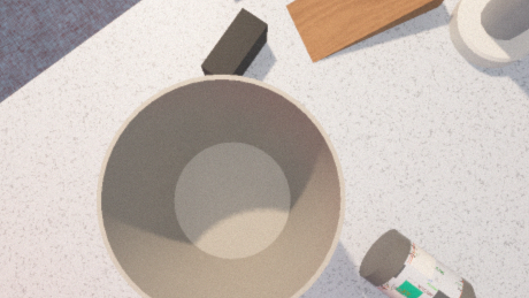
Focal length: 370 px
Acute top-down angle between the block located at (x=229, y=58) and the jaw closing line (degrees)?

55

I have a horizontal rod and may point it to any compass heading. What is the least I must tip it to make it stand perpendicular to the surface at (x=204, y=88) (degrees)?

6

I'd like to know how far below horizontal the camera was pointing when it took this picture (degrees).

81

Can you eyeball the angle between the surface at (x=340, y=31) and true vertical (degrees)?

77

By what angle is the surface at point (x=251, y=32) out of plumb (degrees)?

89

